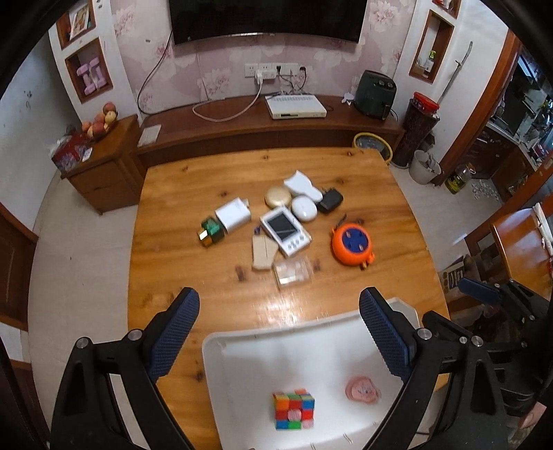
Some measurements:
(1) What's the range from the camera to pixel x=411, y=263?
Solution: 0.390 m
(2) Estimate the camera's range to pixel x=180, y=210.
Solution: 0.417 m
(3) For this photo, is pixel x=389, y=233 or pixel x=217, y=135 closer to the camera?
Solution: pixel x=389, y=233
